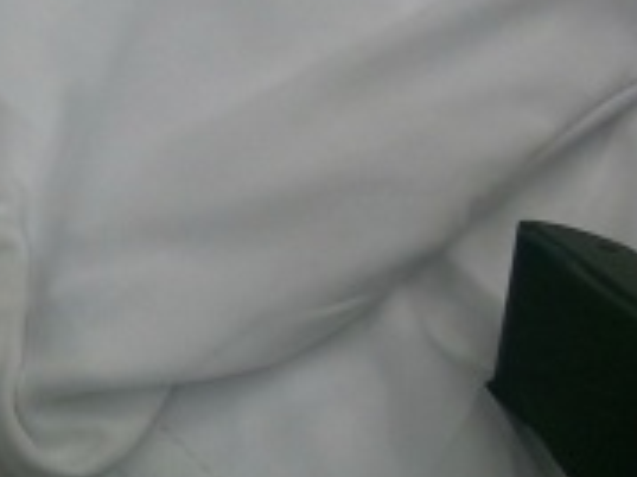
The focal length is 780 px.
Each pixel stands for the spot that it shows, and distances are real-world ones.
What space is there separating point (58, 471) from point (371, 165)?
2.09 inches

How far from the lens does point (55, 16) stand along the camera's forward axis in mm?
119

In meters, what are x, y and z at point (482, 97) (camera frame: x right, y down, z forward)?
(0.021, -0.019, 0.108)

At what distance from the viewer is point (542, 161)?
10.8 cm

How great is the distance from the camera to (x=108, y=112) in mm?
106

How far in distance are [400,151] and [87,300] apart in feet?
0.144

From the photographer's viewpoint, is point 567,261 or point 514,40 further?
point 514,40

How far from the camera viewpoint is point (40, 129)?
0.348 feet

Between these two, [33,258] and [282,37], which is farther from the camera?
[282,37]

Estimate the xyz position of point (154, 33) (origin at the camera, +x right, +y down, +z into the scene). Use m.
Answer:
(-0.025, -0.032, 0.116)

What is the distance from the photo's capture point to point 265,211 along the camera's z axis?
0.097 metres

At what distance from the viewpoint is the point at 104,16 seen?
0.392 ft

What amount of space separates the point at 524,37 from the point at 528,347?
47mm

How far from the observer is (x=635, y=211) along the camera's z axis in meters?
0.107

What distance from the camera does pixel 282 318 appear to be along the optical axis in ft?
0.307

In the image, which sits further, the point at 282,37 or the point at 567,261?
the point at 282,37

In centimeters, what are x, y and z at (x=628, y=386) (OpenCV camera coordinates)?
(2.8, 1.4, 7.9)

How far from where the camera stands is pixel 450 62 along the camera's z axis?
0.111m

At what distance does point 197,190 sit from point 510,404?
44 millimetres
